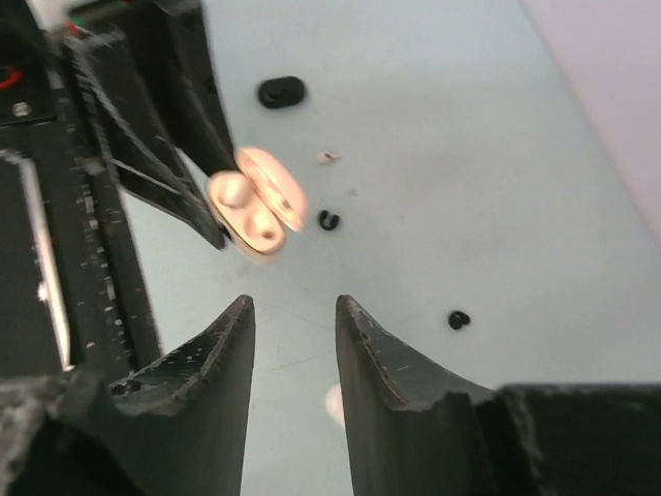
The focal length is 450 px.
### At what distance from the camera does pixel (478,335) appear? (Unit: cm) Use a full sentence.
From the lens, pixel (478,335) is about 55.3 cm away.

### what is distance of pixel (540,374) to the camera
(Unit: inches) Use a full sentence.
The camera is separated from pixel (540,374) by 22.1 in.

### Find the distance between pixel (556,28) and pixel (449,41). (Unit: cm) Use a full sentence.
The segment joining pixel (556,28) and pixel (449,41) has a length of 19.6 cm.

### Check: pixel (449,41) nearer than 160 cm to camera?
Yes.

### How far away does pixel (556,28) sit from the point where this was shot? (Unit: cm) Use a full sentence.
Looking through the camera, pixel (556,28) is about 74.8 cm away.

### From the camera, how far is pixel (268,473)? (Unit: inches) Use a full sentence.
Measured from the camera, pixel (268,473) is 17.2 in away.

